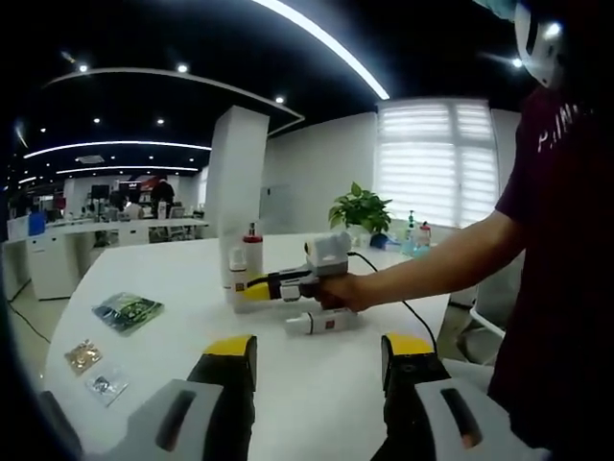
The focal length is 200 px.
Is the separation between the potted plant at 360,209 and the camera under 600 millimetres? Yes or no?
No

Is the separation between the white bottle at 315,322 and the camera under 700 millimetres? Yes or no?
Yes

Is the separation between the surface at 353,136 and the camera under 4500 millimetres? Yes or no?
Yes

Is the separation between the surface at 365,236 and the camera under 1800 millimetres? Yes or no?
Yes

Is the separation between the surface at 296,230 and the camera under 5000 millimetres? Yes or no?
Yes

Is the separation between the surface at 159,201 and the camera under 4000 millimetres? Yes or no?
Yes

